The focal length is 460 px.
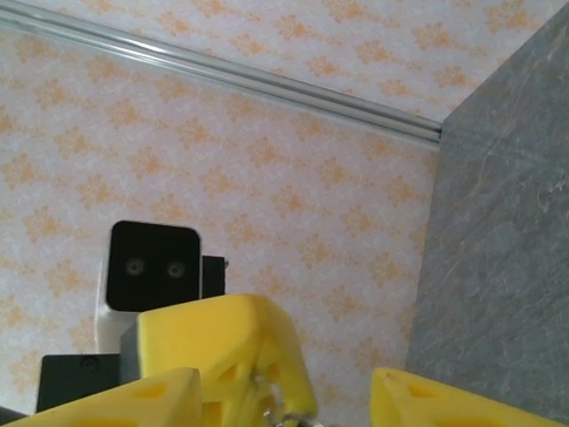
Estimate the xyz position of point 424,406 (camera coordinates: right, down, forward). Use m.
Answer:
(0.022, 0.031, 0.073)

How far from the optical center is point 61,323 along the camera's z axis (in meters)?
0.690

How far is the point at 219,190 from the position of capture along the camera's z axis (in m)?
0.768

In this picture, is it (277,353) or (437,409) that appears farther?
(277,353)

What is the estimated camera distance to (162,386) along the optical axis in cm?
8.1

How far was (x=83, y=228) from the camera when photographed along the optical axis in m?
0.726

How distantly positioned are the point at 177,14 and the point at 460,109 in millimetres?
458

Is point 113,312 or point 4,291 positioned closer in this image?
point 113,312

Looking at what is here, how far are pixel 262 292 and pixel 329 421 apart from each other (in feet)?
0.732

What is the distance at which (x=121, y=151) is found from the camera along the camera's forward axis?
762 millimetres

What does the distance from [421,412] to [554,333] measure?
37.0 cm

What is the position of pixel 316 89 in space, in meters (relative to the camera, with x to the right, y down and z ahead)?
(0.055, -0.215, 0.798)

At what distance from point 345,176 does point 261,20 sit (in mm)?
289

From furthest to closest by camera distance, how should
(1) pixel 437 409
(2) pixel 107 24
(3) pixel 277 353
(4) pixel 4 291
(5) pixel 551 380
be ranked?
(2) pixel 107 24
(4) pixel 4 291
(5) pixel 551 380
(3) pixel 277 353
(1) pixel 437 409

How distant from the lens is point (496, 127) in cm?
57.0

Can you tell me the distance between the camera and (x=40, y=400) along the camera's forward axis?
0.154m

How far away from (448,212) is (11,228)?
0.664 m

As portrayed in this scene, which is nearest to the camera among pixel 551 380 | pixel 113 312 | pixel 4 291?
pixel 113 312

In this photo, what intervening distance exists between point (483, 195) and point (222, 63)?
480mm

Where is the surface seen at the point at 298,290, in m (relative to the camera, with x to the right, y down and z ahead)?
(0.023, 0.125, 0.744)

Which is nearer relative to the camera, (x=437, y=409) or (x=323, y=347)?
(x=437, y=409)

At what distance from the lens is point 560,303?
37.8 cm

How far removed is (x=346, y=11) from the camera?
0.608m
